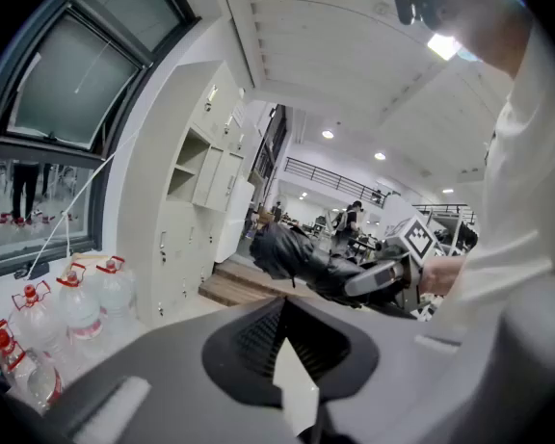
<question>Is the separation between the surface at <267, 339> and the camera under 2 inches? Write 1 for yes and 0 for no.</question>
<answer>0</answer>
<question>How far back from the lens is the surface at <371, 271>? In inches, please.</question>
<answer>The camera is 8.0 inches from the surface at <371, 271>.</answer>
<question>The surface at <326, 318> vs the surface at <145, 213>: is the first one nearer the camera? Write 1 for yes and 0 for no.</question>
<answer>1</answer>
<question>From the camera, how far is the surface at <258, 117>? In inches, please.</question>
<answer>The surface at <258, 117> sits about 95.8 inches away.</answer>
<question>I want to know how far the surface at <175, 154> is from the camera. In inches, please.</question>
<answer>Roughly 24.7 inches from the viewpoint.</answer>
